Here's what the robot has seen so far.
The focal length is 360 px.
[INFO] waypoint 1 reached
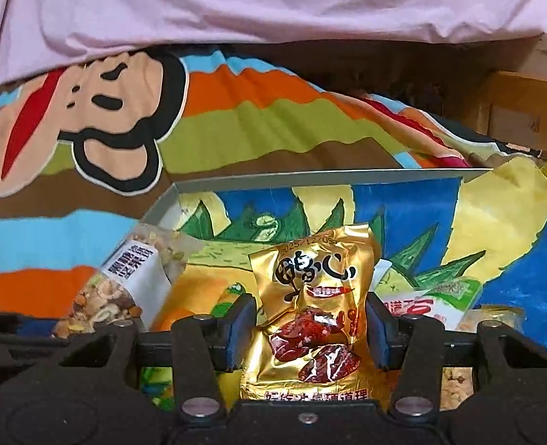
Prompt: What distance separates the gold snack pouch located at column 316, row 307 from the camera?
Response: 14.1 cm.

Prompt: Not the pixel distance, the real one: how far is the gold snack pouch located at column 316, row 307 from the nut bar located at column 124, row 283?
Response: 11.6 cm.

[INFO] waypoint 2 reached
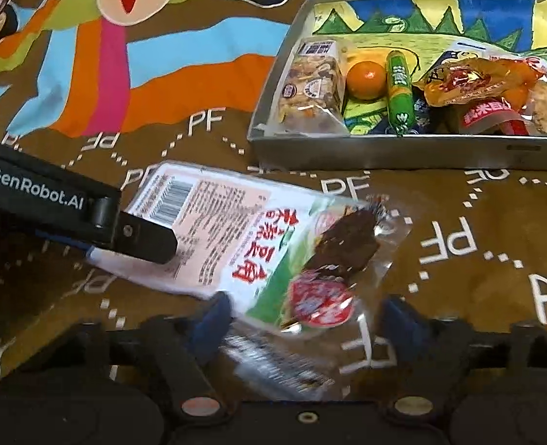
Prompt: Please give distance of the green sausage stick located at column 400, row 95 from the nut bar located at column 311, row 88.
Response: 6.0 cm.

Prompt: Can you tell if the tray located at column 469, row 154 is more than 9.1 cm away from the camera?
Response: Yes.

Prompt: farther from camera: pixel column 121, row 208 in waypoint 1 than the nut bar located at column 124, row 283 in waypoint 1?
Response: Yes.

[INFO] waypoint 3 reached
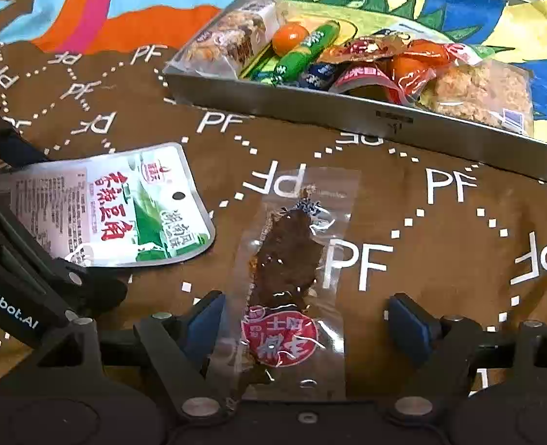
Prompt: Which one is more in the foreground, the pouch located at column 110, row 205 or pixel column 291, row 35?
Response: The pouch located at column 110, row 205.

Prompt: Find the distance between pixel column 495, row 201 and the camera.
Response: 18.0 cm.

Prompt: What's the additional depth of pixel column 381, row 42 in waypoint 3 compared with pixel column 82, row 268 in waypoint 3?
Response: 8.8 cm.

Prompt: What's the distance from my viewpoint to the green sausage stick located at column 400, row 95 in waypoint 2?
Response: 22.0 cm.

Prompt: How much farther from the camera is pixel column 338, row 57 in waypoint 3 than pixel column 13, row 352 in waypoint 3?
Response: 9.6 cm.

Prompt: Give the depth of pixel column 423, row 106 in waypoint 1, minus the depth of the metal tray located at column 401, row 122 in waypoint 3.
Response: 41.4 cm.

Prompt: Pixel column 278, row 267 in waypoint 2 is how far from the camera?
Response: 18.5 cm.

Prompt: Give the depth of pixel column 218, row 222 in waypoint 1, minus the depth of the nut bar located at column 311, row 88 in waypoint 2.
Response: 10.9 cm.

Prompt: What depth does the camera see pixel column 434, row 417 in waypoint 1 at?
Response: 5.1 cm.

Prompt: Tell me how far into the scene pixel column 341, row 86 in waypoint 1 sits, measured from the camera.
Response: 56.6 cm.

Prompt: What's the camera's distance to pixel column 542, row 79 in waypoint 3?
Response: 24.6 cm.

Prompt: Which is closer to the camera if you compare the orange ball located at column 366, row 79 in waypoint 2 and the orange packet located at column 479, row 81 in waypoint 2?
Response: The orange packet.

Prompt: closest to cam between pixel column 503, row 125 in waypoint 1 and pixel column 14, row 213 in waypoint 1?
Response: Pixel column 14, row 213 in waypoint 1.

